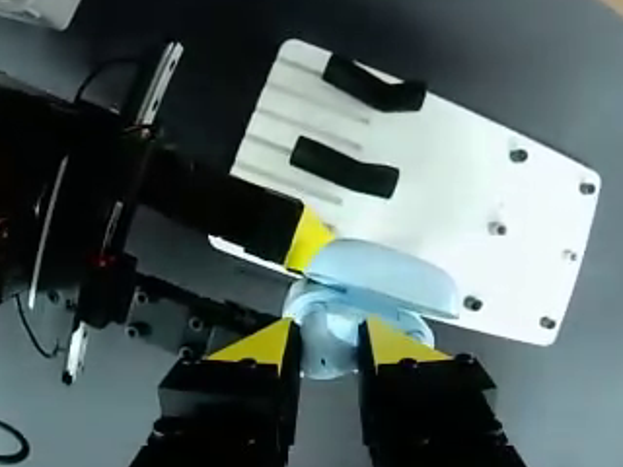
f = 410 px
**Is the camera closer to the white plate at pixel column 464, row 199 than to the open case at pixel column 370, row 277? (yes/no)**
No.

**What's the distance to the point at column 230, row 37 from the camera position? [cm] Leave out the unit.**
27.8

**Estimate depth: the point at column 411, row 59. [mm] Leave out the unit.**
290

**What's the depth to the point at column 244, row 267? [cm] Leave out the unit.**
29.0

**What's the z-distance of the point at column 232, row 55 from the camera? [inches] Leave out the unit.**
11.0

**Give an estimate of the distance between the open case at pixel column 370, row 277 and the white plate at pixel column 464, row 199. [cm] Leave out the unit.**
20.4

